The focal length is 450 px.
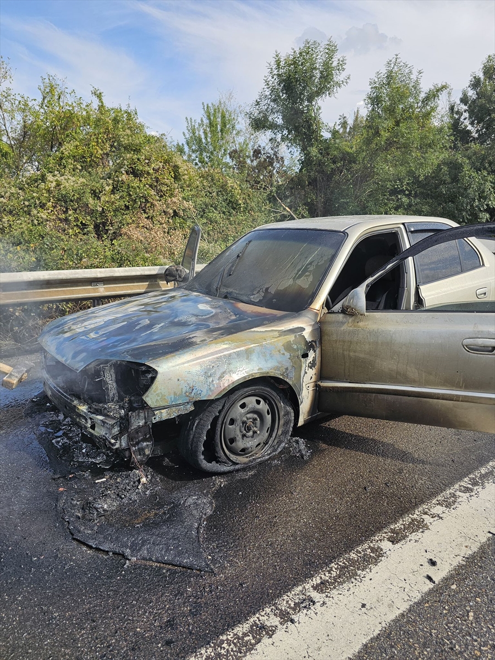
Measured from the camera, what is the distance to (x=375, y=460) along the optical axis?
130 inches

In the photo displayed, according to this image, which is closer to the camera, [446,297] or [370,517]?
[370,517]

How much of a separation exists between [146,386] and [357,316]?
4.88ft

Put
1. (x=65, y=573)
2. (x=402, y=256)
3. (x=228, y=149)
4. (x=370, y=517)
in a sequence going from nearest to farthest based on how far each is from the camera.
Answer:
(x=65, y=573)
(x=370, y=517)
(x=402, y=256)
(x=228, y=149)

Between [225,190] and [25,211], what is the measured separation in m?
6.14

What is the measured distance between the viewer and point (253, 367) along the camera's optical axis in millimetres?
2838

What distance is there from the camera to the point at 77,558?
230 centimetres

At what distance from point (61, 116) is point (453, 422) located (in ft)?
38.3

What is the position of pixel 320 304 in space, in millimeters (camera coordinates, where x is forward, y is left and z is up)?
(3258, -526, 183)

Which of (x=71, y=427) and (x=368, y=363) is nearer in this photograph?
(x=368, y=363)

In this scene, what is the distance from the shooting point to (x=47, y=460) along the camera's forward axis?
325 centimetres

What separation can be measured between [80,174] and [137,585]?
871 centimetres

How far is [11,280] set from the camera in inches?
210

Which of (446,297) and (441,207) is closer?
(446,297)

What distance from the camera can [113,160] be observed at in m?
9.84

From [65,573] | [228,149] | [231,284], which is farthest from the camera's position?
[228,149]

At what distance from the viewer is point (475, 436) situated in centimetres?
378

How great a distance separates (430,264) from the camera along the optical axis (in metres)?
3.70

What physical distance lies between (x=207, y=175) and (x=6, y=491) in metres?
11.7

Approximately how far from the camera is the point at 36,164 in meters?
12.3

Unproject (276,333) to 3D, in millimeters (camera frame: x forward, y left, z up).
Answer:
(2975, -193, -23)

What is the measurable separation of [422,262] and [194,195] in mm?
8763

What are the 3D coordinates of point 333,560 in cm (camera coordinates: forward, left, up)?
(232, -44, -117)
